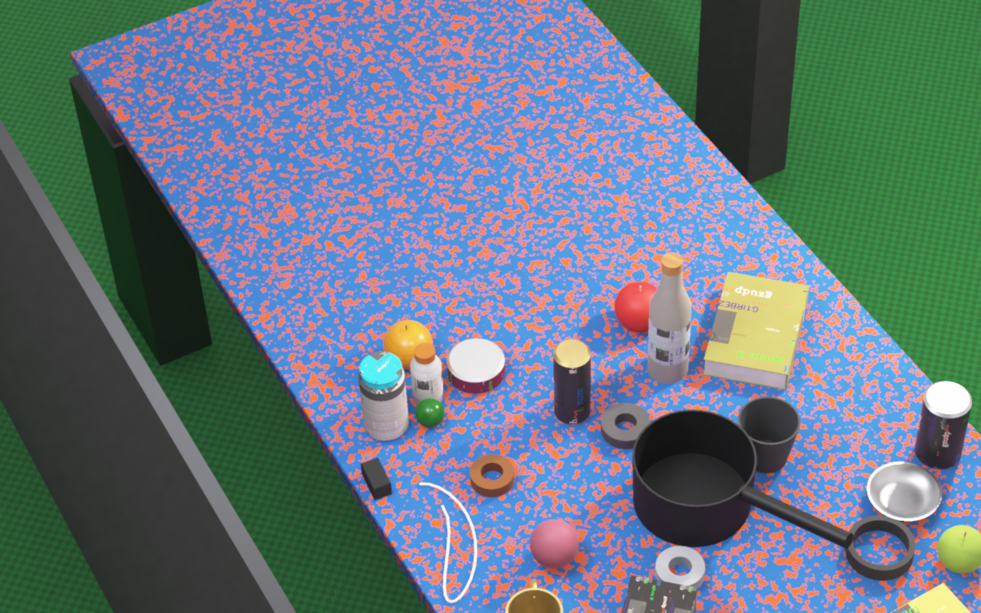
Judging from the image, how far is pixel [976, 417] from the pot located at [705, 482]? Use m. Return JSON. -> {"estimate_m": 1.13}
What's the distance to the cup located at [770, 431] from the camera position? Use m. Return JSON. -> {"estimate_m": 3.17}
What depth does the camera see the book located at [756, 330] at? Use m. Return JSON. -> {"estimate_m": 3.28}
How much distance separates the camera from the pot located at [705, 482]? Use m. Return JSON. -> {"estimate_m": 3.13}
